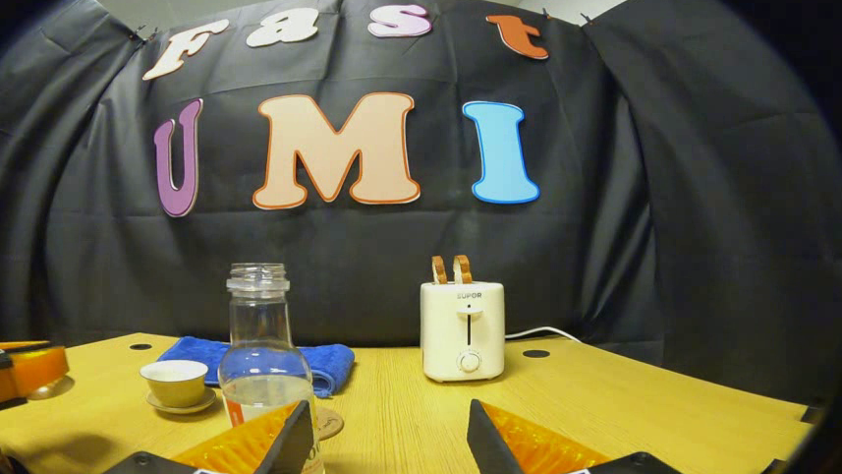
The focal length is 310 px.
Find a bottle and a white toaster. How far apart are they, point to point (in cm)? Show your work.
Bottle: pixel (266, 367), depth: about 16.5 cm
White toaster: pixel (464, 328), depth: about 44.6 cm
Gap in the image plane: about 17.9 cm
Depth gap = 44.6 - 16.5 = 28.1 cm
Straight-line distance = sqrt(gap in the image plane^2 + depth gap^2) = sqrt(17.9^2 + 28.1^2) = 33.3 cm
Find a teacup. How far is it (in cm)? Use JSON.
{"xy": [178, 384], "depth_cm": 27.5}
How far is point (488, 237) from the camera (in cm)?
67.6
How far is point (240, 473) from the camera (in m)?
0.074
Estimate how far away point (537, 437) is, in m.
0.099
